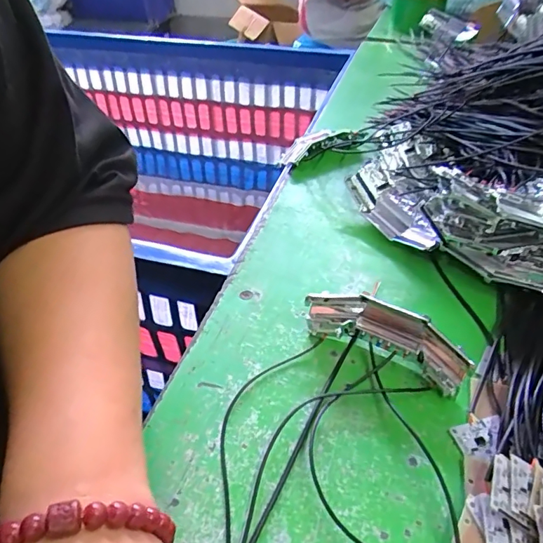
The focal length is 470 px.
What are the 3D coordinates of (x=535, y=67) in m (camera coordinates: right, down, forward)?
(0.218, -0.168, 0.391)

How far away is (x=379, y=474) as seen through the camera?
0.776ft

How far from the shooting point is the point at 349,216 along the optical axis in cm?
40.8

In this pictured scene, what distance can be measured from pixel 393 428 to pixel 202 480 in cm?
10.4

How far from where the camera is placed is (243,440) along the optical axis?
25.2 cm

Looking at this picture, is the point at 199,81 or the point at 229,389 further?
the point at 199,81

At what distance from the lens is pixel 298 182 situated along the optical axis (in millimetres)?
460

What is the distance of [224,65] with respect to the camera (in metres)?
0.939

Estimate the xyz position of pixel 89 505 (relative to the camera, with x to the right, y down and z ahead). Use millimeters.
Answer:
(-61, 78, 159)

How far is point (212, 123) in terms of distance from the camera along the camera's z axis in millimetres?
1013

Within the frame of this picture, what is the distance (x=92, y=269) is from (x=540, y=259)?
0.284m

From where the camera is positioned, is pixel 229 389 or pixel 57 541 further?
pixel 229 389

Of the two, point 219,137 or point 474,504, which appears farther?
point 219,137

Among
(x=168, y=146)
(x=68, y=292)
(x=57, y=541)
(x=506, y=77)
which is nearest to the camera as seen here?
(x=57, y=541)

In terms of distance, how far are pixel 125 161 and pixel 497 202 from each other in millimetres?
235

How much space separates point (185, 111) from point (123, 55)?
0.174m

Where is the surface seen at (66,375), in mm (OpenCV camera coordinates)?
(-88, 45, 204)

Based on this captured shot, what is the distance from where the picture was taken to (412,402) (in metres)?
0.266

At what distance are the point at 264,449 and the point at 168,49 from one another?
0.967 m

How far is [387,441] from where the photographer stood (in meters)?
0.250

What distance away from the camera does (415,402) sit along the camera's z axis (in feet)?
0.874

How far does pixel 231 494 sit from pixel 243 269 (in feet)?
0.562

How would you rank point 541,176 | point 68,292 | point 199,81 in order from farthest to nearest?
1. point 199,81
2. point 541,176
3. point 68,292
